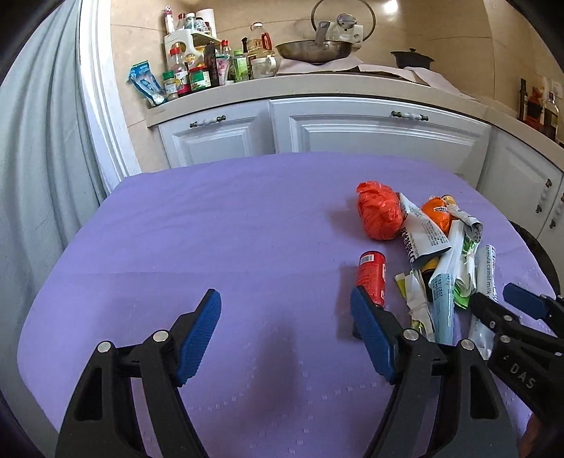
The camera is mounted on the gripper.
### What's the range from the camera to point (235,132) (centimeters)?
57.9 centimeters

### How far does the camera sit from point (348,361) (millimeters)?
123 millimeters

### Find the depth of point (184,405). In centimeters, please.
10.2 centimeters

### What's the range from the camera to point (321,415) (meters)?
0.097 meters

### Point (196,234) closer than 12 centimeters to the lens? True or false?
false

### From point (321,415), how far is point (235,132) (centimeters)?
66.3 centimeters

